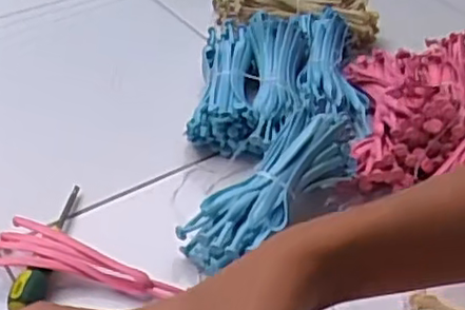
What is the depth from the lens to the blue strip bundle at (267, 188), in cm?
67.0
